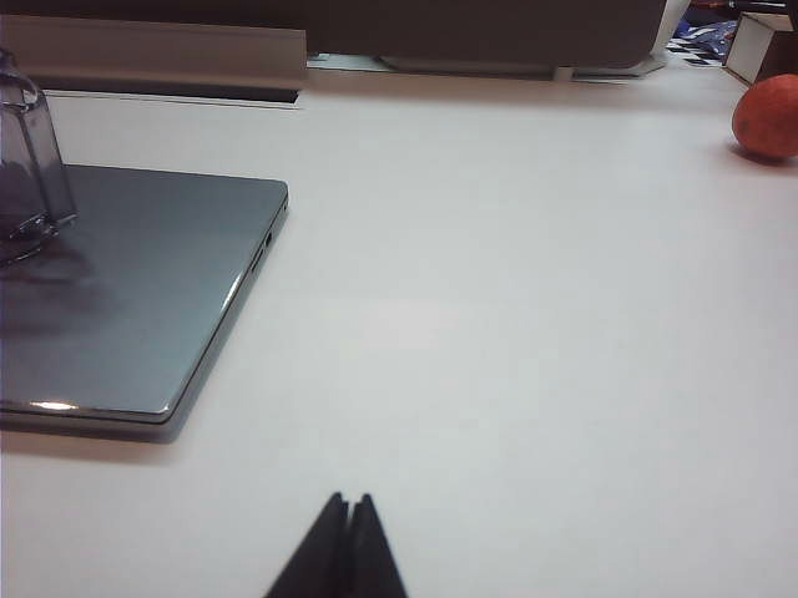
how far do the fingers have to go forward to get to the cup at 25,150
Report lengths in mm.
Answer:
209 millimetres
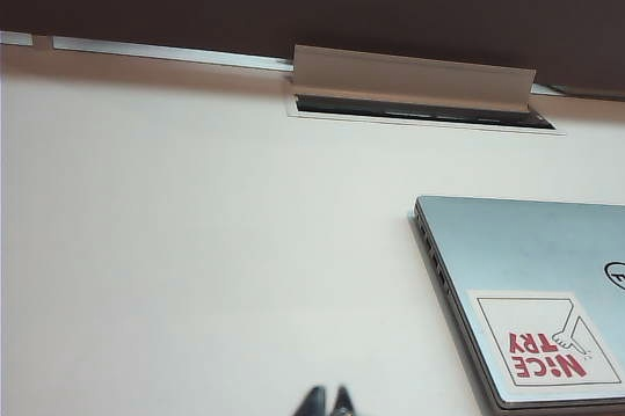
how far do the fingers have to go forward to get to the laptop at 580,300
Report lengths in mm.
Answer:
256 millimetres
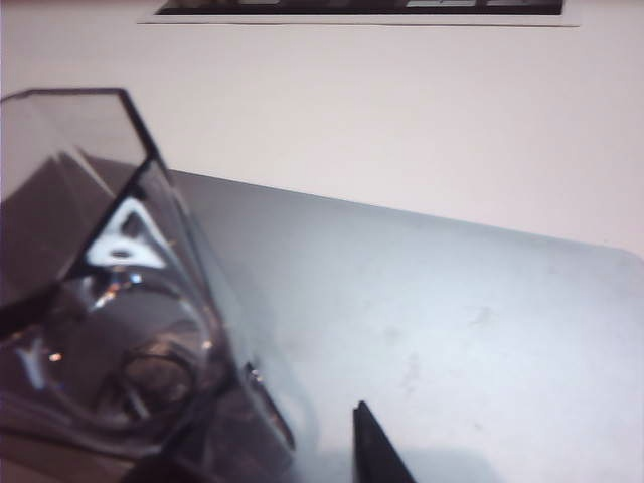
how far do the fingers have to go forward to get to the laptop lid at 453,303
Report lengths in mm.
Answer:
75 millimetres
